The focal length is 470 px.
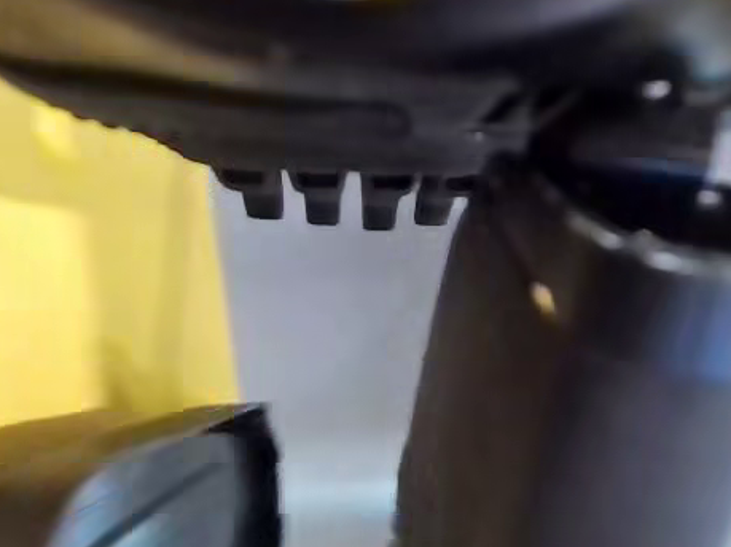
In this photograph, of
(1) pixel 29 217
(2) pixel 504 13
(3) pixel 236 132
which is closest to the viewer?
(2) pixel 504 13

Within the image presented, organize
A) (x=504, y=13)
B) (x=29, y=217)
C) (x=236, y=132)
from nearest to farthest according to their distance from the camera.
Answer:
(x=504, y=13) → (x=236, y=132) → (x=29, y=217)

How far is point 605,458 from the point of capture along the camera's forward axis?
0.05m

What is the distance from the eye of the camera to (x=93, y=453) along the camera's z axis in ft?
0.28

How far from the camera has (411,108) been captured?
0.05 metres

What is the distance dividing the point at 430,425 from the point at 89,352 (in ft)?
0.30

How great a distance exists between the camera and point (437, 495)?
0.07 meters

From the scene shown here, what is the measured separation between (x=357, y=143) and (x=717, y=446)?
54 mm

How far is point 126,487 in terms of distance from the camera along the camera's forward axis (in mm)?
87

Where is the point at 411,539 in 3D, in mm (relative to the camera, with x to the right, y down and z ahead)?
(8, 45, 81)

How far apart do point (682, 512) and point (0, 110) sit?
0.18 m

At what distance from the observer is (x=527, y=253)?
0.05m

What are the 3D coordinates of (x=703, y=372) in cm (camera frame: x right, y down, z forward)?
(3.4, 1.0, 4.9)

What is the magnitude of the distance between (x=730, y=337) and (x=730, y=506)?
0.03 m

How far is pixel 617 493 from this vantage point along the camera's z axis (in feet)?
0.18

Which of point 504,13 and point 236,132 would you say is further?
point 236,132

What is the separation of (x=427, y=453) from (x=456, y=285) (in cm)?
2.7

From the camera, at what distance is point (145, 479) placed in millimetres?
92

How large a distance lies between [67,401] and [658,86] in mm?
127

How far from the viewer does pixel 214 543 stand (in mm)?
128

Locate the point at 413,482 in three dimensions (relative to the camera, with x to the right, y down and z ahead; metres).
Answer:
(0.008, 0.035, 0.080)

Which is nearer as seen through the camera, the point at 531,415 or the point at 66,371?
the point at 531,415

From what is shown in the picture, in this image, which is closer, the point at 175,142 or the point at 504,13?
the point at 504,13
